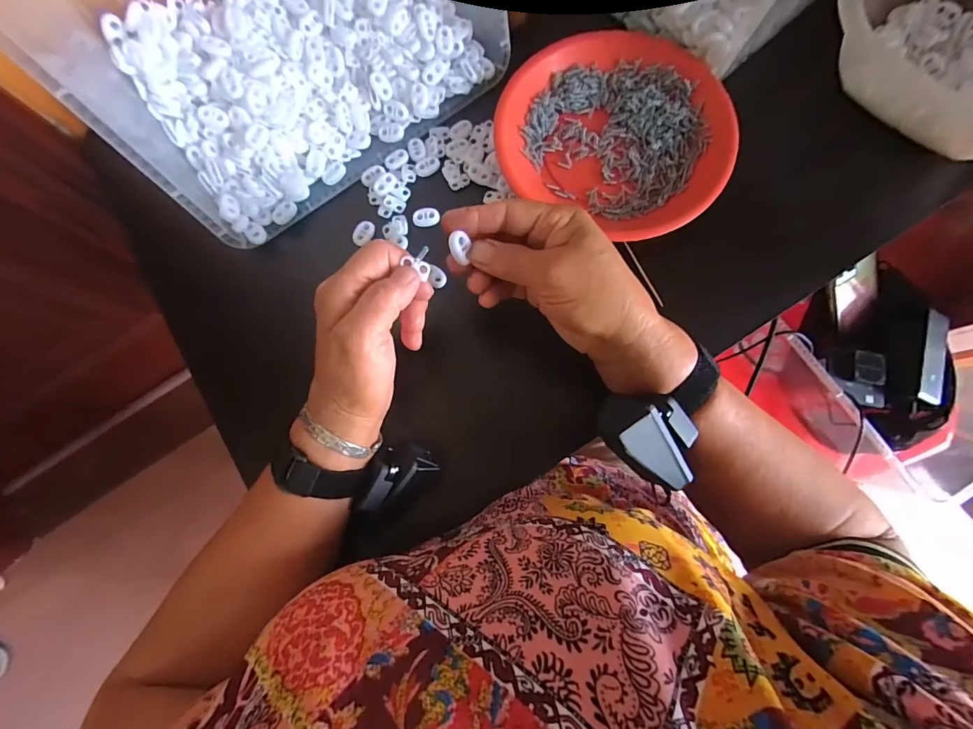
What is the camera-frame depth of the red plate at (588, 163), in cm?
36.1
